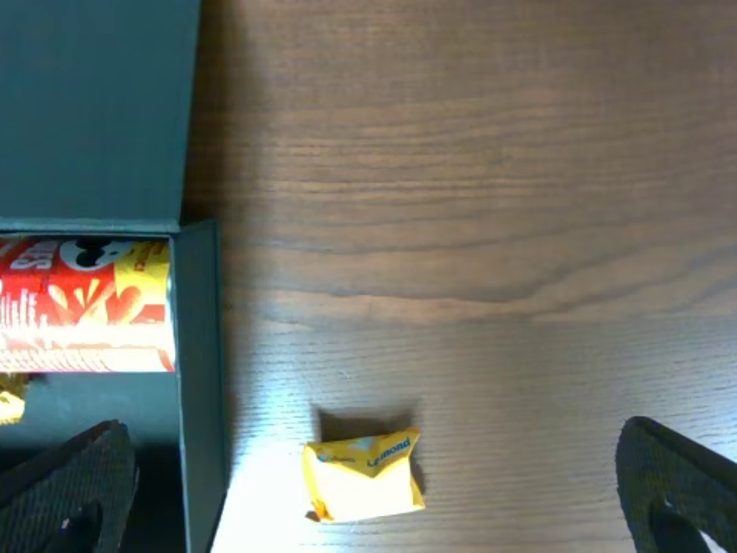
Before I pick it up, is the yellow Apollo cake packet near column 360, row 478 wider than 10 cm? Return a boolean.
False
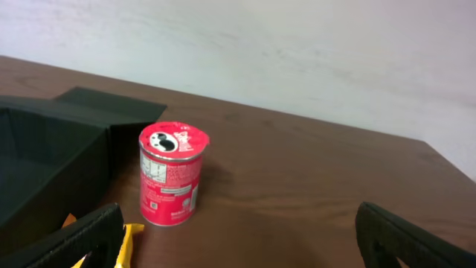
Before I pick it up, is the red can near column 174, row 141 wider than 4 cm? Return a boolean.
True
